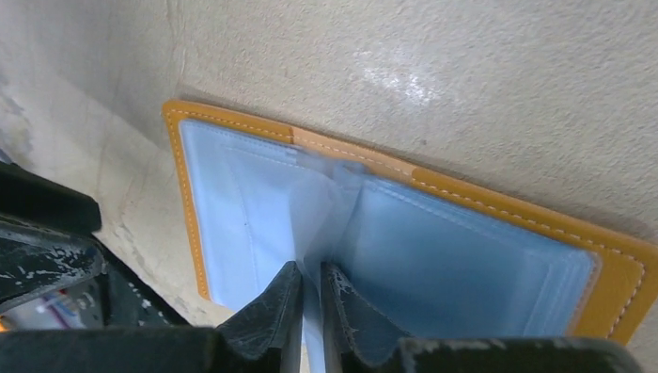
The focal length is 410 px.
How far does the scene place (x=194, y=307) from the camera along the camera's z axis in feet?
0.769

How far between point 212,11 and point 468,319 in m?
0.125

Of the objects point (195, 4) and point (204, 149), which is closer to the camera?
point (195, 4)

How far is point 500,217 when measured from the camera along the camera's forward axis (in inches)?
4.08

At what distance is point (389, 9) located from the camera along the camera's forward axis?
0.101m

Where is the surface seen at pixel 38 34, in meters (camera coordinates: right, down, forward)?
(-0.147, -0.077, 0.203)

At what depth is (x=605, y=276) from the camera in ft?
0.313

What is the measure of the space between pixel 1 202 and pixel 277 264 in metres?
0.099

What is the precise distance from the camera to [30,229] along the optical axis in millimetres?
122

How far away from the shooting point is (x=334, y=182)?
13.1cm

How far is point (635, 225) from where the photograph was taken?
0.295 feet

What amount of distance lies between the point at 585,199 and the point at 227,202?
0.397ft

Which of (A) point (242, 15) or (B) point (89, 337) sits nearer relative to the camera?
(B) point (89, 337)

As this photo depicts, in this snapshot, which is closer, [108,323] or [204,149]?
[204,149]

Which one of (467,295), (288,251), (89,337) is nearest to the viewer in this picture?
(89,337)

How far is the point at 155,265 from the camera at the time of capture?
9.42 inches

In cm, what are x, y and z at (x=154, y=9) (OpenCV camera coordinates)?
(-6.3, -6.4, 14.7)

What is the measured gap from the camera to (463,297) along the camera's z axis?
0.387ft

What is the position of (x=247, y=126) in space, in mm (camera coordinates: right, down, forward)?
(-28, -21, 142)

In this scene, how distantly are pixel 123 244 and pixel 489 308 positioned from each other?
224 millimetres

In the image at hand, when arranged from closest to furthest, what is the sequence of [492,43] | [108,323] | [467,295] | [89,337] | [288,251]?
[89,337] → [492,43] → [467,295] → [288,251] → [108,323]

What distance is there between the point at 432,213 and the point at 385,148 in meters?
0.022
